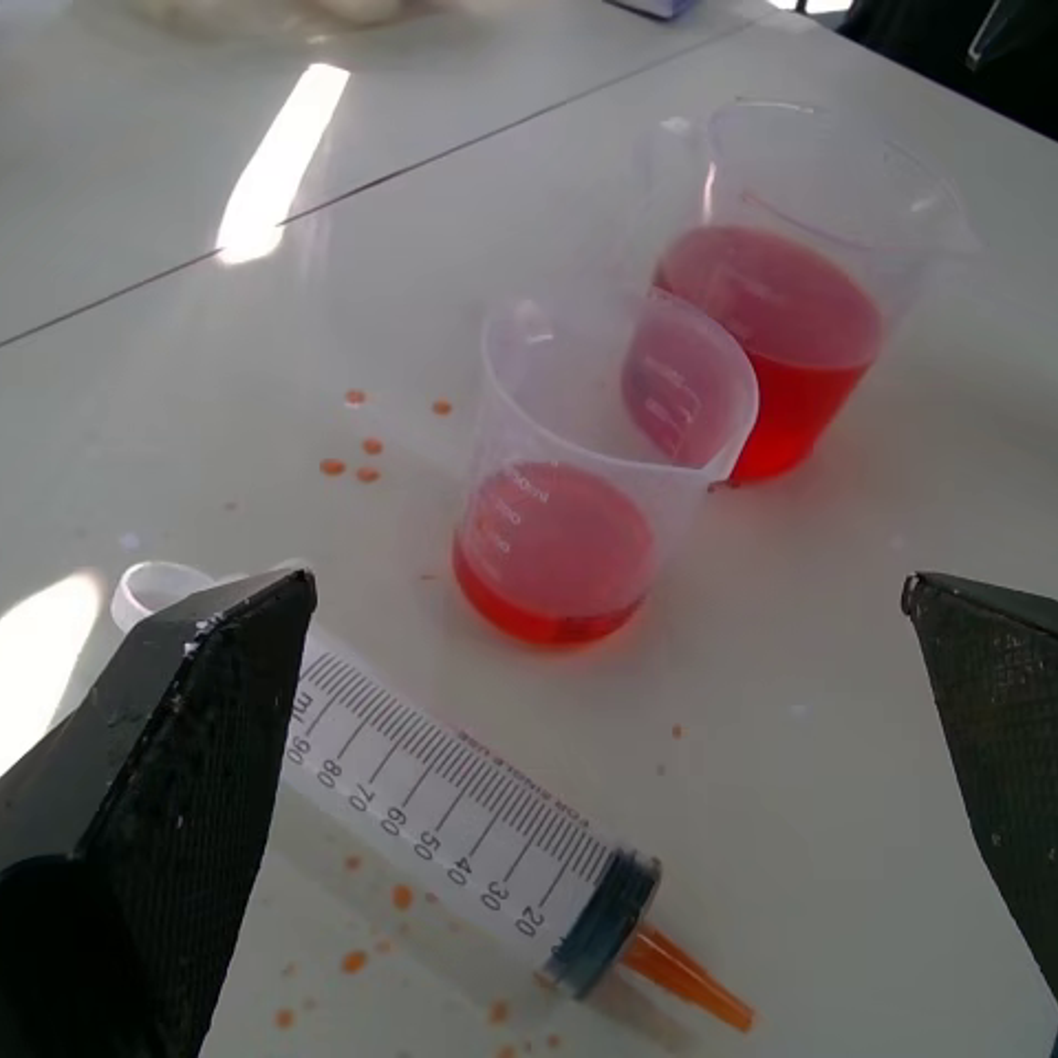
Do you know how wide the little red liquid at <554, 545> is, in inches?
2.4

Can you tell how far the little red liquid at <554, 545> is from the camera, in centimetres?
24.5

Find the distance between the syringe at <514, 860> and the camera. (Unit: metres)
0.197

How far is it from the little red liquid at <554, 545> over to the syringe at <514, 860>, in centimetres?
8.6

